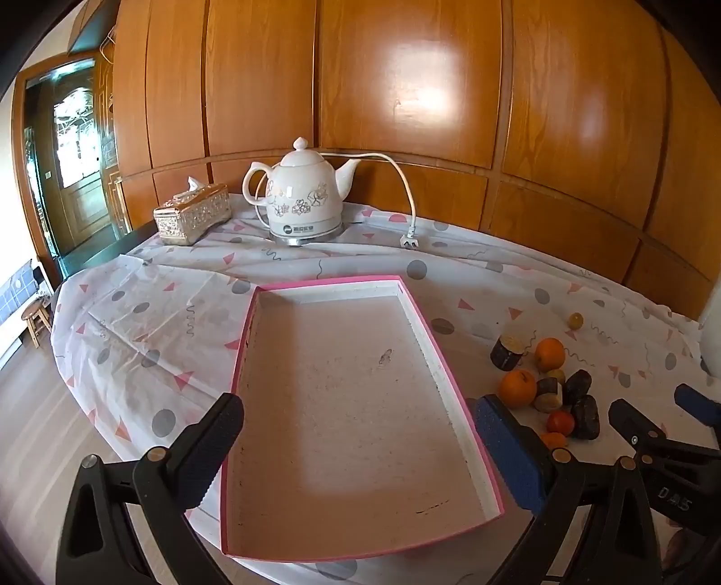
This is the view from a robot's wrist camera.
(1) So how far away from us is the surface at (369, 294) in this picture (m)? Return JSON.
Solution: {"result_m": 0.365}
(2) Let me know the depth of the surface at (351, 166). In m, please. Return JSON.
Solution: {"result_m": 0.466}
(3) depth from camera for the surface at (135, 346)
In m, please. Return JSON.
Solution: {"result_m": 0.281}
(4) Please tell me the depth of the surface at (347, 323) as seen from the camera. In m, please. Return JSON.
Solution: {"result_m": 0.326}
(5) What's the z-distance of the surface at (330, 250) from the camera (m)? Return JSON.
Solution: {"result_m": 0.468}
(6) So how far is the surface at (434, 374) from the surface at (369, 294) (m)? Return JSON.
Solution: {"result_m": 0.145}
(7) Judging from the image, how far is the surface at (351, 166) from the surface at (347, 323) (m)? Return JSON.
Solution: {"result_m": 0.318}
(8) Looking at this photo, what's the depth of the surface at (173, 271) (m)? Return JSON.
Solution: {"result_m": 0.432}
